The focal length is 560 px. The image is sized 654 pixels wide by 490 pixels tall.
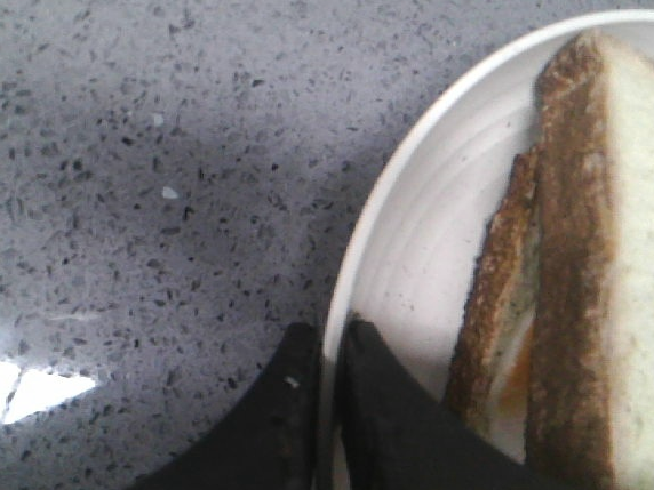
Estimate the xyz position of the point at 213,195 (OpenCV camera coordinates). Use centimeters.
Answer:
(-2.7, -1.2, 13.2)

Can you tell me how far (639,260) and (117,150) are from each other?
11.2cm

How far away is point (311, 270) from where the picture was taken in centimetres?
13.6

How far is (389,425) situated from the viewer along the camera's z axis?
8.0 cm

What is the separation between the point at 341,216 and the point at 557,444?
68 mm

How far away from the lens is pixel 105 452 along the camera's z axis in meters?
0.120

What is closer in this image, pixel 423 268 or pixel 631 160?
pixel 631 160

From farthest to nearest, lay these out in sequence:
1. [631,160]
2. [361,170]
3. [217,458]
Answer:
[361,170], [631,160], [217,458]

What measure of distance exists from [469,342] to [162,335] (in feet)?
0.243

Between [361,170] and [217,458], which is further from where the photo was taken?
[361,170]

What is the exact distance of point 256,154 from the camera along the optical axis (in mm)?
136

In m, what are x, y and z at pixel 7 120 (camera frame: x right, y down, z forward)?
(-0.069, -0.027, 0.121)

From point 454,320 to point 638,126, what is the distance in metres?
0.062

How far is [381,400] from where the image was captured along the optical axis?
0.088 meters

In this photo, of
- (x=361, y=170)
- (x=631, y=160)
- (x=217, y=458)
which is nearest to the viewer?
(x=217, y=458)

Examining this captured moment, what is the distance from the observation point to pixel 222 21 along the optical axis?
0.448 feet

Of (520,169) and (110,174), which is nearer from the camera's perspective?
(110,174)

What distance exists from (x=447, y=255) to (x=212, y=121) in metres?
0.068

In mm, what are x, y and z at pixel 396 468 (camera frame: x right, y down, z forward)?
(8, 27, 69)

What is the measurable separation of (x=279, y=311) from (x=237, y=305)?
0.40 inches

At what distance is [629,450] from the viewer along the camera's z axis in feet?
0.323

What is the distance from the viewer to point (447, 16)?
0.154 metres

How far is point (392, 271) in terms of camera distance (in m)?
0.140
